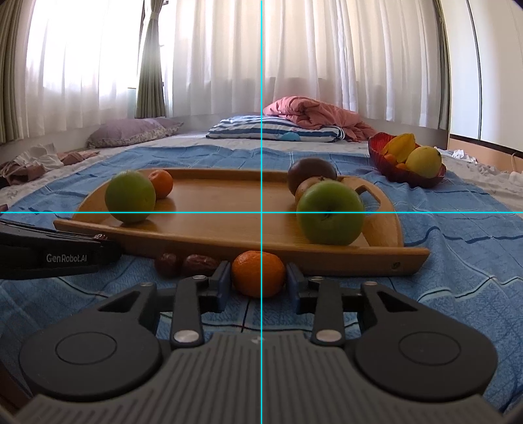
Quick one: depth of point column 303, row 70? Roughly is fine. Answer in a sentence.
In camera coordinates, point column 303, row 70 has a depth of 155 centimeters.
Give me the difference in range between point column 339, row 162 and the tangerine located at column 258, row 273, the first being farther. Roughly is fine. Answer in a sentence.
The depth offset of point column 339, row 162 relative to the tangerine located at column 258, row 273 is 47 centimeters.
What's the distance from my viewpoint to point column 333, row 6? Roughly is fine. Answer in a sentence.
Looking through the camera, point column 333, row 6 is about 128 centimeters away.
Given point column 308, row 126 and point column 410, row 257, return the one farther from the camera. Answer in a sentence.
Comparing point column 410, row 257 and point column 308, row 126, the more distant object is point column 308, row 126.
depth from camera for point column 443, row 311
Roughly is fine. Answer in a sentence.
The estimated depth of point column 443, row 311 from the camera is 11 centimeters.
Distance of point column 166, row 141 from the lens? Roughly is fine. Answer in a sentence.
Point column 166, row 141 lies at roughly 125 centimeters from the camera.
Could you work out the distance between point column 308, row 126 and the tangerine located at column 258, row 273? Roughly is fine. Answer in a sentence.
The real-world distance between point column 308, row 126 and the tangerine located at column 258, row 273 is approximately 114 centimeters.
